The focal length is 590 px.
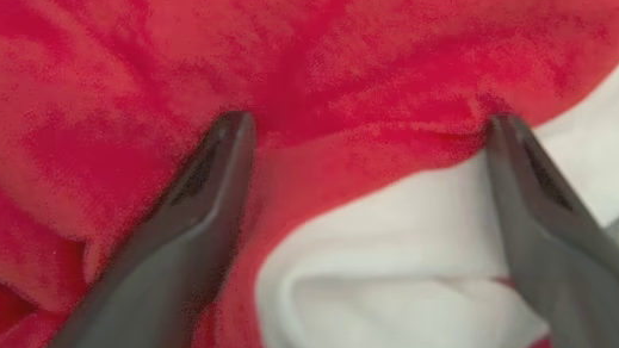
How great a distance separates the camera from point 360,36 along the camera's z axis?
98 mm

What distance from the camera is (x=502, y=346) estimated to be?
0.09 metres

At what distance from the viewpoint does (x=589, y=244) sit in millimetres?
75

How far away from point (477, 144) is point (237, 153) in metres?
0.04

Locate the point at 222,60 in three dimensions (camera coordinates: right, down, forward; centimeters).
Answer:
(-1.4, -1.9, 9.7)

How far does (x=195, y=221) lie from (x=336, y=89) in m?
0.03

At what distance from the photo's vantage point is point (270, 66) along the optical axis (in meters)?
0.10

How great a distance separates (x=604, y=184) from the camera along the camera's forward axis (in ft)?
0.32

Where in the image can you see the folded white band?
(392, 289)

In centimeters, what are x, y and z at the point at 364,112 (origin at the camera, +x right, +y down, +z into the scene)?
(1.0, -1.1, 9.9)

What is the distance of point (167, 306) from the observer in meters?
0.07

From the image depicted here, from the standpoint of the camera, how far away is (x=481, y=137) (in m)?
0.10

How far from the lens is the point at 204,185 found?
86mm
